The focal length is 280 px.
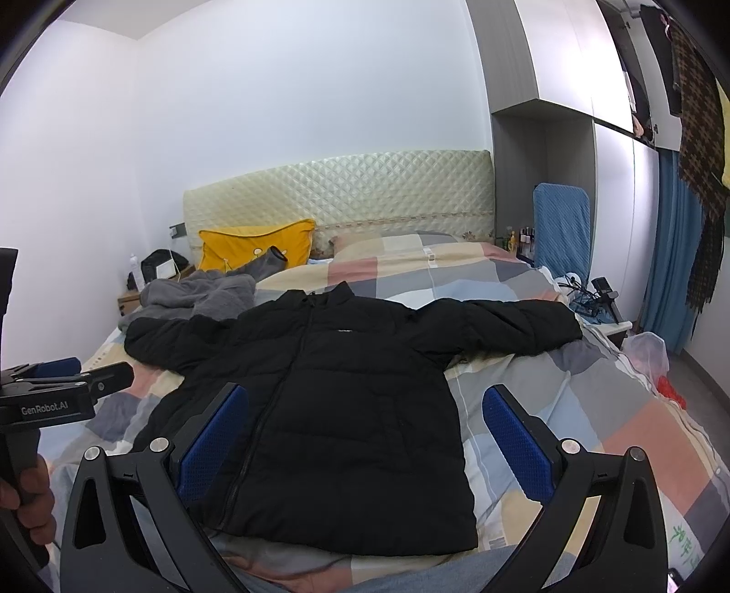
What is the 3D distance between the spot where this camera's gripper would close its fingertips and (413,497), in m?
0.231

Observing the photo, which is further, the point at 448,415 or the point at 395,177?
the point at 395,177

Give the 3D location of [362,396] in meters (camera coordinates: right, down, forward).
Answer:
(0.001, 0.151, 0.440)

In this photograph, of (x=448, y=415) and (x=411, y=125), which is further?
(x=411, y=125)

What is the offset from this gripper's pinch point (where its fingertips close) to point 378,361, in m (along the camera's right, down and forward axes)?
(0.028, 0.074, 0.395)

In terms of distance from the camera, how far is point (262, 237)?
1270mm

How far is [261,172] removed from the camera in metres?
1.269

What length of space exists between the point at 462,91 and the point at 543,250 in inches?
38.48

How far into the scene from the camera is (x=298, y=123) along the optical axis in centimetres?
123.4

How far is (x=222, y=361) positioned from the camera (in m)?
0.575

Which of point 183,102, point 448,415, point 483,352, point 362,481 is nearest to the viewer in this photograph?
point 362,481

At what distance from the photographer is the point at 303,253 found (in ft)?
4.108

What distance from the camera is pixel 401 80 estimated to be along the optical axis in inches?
44.65

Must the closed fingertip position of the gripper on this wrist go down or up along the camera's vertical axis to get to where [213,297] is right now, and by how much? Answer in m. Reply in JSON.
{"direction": "up", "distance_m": 0.057}

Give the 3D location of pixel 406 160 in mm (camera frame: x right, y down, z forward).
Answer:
(215, -704, 1243)

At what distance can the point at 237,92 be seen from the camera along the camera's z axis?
3.732 ft

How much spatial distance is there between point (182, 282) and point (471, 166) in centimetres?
146.3

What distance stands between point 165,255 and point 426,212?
1.583 metres

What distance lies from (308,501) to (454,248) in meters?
1.039

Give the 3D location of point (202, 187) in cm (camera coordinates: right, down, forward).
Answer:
(-89.4, -64.8, 129.0)

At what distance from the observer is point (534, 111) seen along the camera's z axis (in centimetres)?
91.0

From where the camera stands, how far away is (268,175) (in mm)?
1275

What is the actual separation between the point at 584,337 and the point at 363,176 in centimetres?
116.8

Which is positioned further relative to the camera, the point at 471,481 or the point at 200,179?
the point at 200,179

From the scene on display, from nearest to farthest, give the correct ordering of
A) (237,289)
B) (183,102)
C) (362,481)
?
(362,481), (237,289), (183,102)

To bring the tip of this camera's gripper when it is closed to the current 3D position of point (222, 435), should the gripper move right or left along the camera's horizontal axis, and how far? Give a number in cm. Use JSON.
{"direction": "left", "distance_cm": 5.2}

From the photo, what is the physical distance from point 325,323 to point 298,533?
50.7 cm
